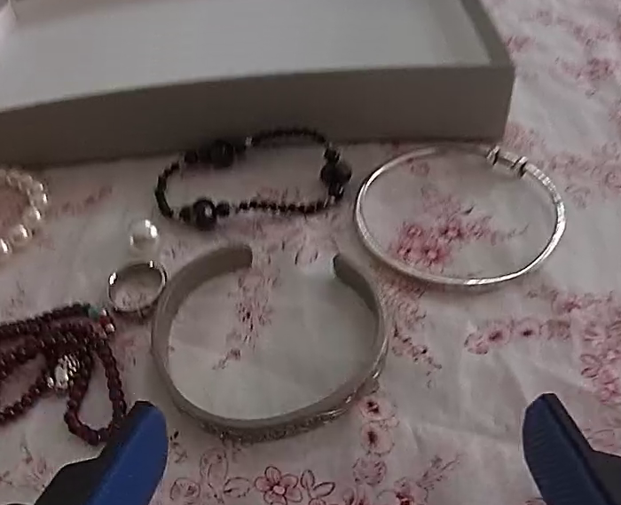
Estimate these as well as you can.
Prompt: What's the depth of the spot at pixel (200, 337) in this frame?
Response: roughly 15.8 centimetres

Prompt: What's the 3D distance the spot at pixel (398, 264) to the spot at pixel (527, 326)?
Response: roughly 4.3 centimetres

Prompt: Estimate how far the spot at pixel (607, 76) lies from the spot at pixel (349, 381) in the physical scene.
Response: roughly 21.5 centimetres

Prompt: which of the spot at pixel (398, 264) and the spot at pixel (607, 76) does the camera see from farther away
Response: the spot at pixel (607, 76)

Prompt: Could you tell me how far apart the spot at pixel (127, 380) and the spot at pixel (200, 337) really are?
Response: roughly 2.5 centimetres

Prompt: I'm checking: the spot at pixel (127, 380) further than 6.8 centimetres from the camera?
Response: yes

Prompt: How far away from the viewer does the spot at pixel (349, 381) sit?
Response: roughly 14.0 centimetres

